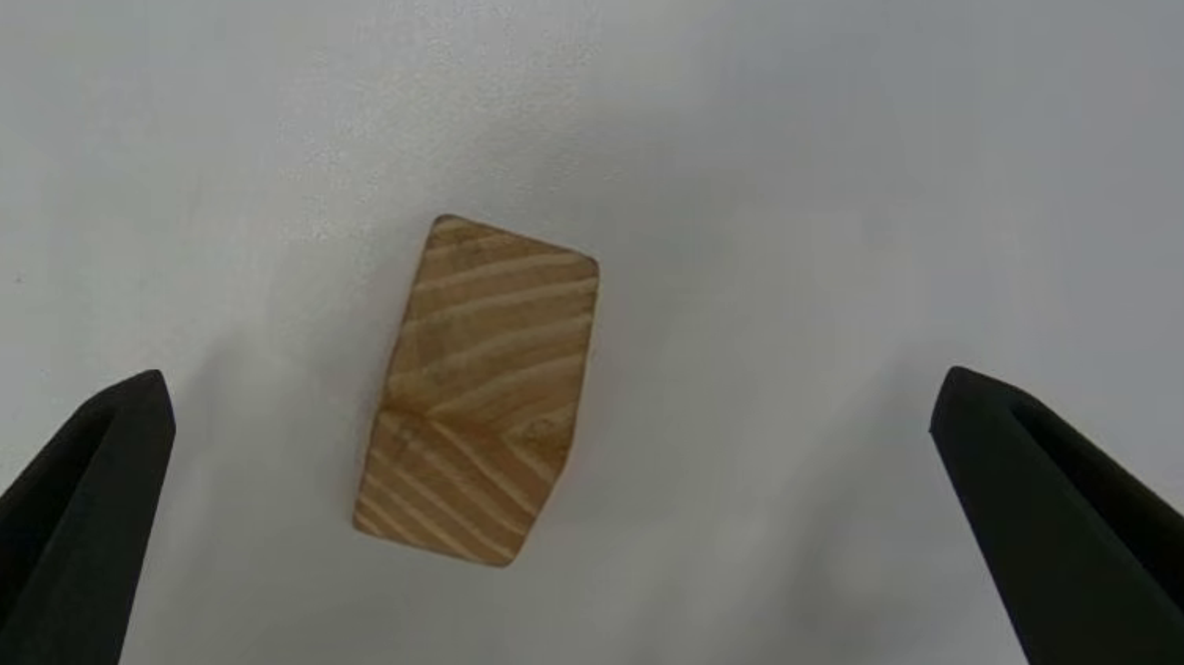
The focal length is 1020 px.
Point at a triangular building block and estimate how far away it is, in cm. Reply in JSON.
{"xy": [478, 389], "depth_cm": 12.9}
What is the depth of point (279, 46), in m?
0.139
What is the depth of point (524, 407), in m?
0.129
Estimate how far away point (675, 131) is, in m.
0.142
